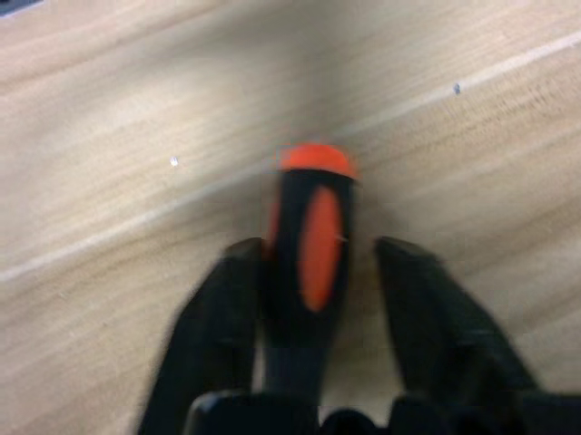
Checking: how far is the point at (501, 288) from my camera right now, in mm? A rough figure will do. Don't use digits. One hundred nine millimetres
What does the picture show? A black and orange handled tool, possibly a screwdriver, sits between dark gripper fingers over a light wood-grain surface.
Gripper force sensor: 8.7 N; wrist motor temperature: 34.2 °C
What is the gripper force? The gripper force is 8.7 N.
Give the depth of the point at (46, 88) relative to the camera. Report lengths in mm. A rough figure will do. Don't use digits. One hundred forty-one millimetres
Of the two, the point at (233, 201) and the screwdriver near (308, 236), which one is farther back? The point at (233, 201)
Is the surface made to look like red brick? No, the surface has a light wood-grain look.
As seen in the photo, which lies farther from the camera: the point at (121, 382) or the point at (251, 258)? The point at (121, 382)
